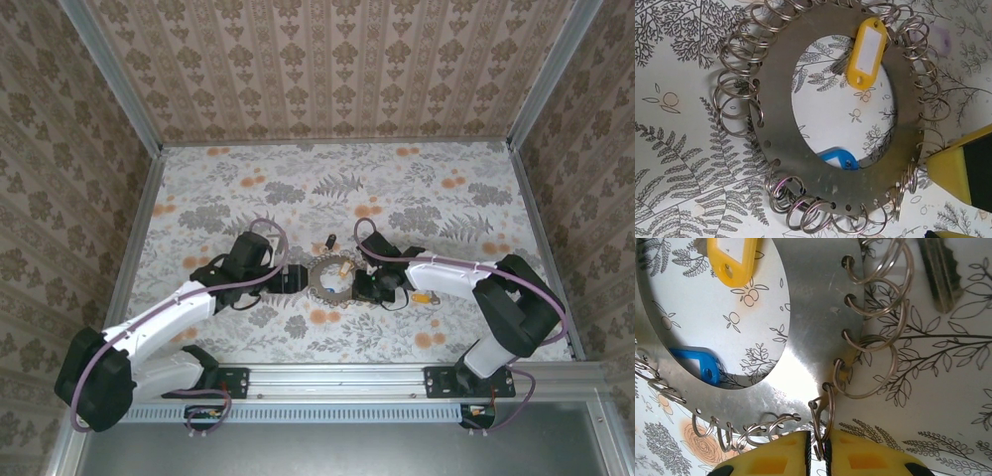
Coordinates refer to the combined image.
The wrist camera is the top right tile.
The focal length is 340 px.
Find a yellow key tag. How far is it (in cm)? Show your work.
Position in the image: (865, 52)
Endpoints: (855, 88), (876, 18)
Apparent size = sqrt((876 - 855)^2 + (88 - 18)^2) = 73 px
True size ≈ 5.1 cm
Depth = focal length * true size / apparent size = 340 * 5.1 / 73 = 23.8 cm
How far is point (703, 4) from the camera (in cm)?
18.3
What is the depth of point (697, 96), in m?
0.178
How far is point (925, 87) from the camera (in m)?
0.250
